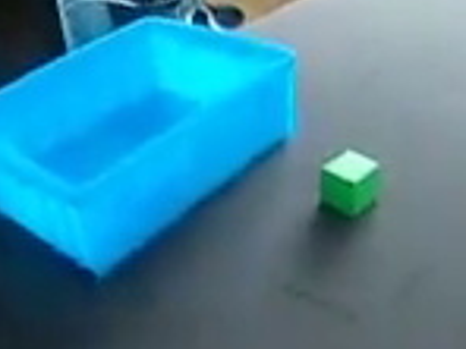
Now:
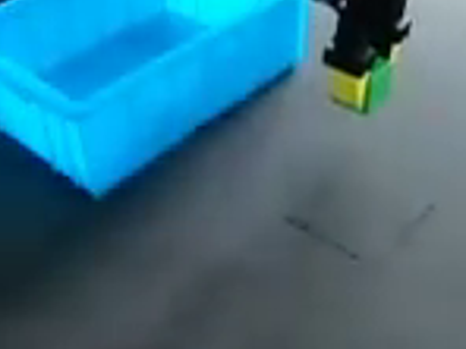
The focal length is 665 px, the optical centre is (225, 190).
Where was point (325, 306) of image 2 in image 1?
out of view
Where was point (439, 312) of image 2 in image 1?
out of view
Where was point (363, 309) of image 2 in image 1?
out of view
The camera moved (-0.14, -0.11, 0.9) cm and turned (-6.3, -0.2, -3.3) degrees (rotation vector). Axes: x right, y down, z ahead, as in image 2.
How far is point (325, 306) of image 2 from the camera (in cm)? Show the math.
Same point in image 1: out of view, so can't triangulate
Depth by eye: about 33.9 cm
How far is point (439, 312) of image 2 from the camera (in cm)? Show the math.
Same point in image 1: out of view, so can't triangulate
Depth by eye: about 33.1 cm
